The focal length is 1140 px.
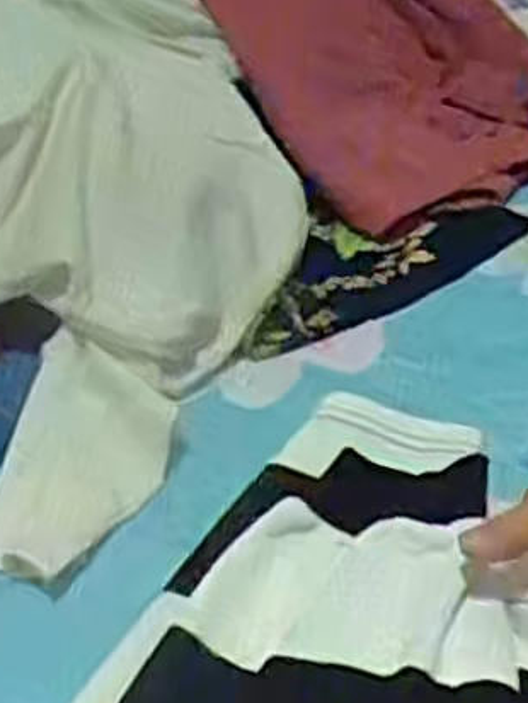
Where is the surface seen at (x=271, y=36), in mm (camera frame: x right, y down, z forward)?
(6, -237, 874)

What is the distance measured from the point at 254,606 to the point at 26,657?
11.3 centimetres

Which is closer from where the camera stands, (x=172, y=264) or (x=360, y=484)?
(x=360, y=484)

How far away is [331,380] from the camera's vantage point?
65.2cm

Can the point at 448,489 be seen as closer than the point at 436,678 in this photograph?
No

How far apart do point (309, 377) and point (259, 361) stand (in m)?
0.045

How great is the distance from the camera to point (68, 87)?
70.6 centimetres

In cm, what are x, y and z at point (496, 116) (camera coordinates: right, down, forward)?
(17.5, -17.6, 86.2)

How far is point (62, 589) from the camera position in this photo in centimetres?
55.3

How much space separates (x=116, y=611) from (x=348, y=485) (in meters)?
0.129

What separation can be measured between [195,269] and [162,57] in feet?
0.549

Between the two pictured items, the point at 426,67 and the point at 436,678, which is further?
the point at 426,67

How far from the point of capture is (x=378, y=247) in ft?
2.544

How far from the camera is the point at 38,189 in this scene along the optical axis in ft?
2.289

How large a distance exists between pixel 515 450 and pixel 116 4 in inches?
17.09

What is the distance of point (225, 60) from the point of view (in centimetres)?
80.5

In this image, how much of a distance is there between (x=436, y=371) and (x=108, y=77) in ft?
0.915

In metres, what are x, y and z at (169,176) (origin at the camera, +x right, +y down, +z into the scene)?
(-0.057, -0.106, 0.701)

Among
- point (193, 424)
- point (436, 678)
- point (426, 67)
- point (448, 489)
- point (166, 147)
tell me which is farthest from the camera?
point (426, 67)

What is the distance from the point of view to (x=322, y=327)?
2.353 ft

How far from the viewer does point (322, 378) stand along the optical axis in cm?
65.9

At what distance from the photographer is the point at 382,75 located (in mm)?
859

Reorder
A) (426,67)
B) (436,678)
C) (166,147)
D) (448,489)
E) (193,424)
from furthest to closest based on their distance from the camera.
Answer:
(426,67) → (166,147) → (193,424) → (448,489) → (436,678)
